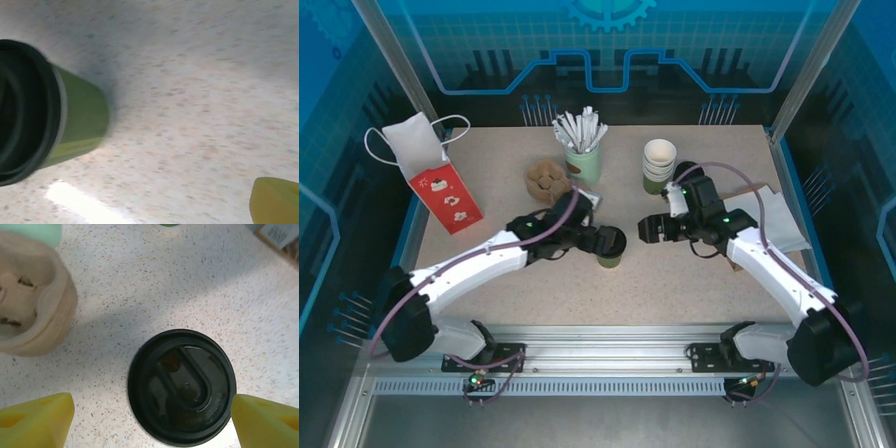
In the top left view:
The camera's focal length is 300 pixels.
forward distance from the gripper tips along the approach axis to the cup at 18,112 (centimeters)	6.6
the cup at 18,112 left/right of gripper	left
